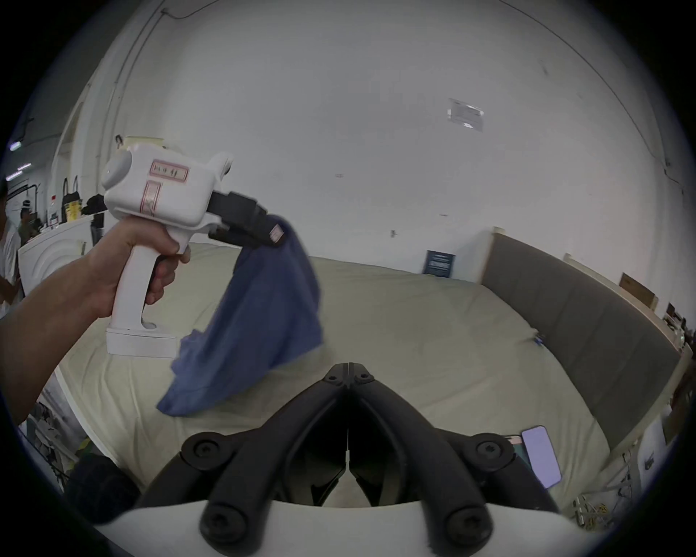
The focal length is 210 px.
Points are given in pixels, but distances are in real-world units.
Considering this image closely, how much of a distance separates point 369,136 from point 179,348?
1.205 meters

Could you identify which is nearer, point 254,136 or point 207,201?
point 207,201

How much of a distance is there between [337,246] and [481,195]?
90.4cm

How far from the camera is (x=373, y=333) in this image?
554mm

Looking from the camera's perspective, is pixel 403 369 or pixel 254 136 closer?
pixel 403 369

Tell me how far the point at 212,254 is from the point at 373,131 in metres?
1.104

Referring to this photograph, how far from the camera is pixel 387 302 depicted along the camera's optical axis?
28.58 inches

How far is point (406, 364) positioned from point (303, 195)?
1.002m

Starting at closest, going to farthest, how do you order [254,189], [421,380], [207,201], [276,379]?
[207,201]
[276,379]
[421,380]
[254,189]

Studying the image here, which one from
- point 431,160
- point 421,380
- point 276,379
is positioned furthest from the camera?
point 431,160

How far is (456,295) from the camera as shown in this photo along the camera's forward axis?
0.834 meters

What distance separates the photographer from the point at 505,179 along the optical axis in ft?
2.937

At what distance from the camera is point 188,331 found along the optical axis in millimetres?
433

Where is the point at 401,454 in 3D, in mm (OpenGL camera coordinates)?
(16, -52, -45)

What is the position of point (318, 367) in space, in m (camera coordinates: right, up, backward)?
(-0.065, -0.195, -0.422)

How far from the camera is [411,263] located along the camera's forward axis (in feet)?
3.810

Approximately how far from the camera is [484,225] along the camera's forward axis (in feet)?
3.348

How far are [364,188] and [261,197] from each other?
0.617 meters

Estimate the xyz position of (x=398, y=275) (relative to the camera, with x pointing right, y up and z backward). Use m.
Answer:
(0.250, 0.017, -0.999)

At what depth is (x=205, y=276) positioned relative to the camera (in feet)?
2.399

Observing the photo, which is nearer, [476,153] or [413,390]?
[413,390]

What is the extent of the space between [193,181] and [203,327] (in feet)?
1.542

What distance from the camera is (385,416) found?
63 millimetres
